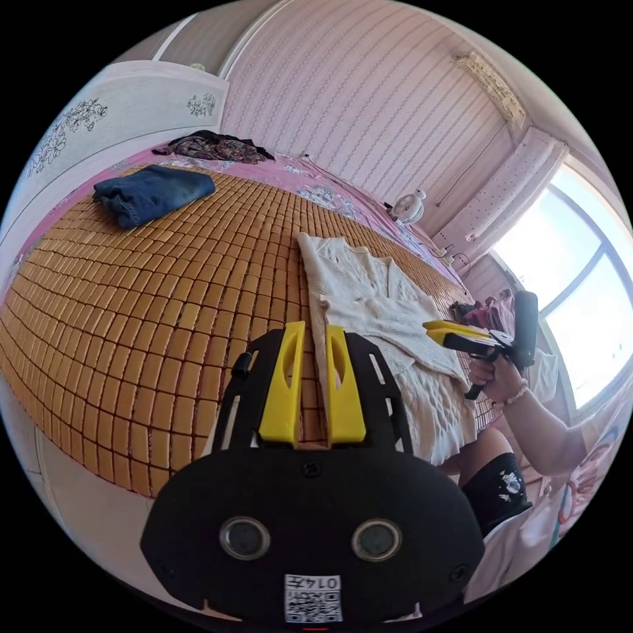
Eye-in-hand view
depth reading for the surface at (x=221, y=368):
180 millimetres
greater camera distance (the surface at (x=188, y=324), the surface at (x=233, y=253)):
the surface at (x=233, y=253)
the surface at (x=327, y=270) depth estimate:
347 millimetres
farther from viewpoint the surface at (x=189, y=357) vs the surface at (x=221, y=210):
the surface at (x=221, y=210)
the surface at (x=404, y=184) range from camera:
1319 millimetres
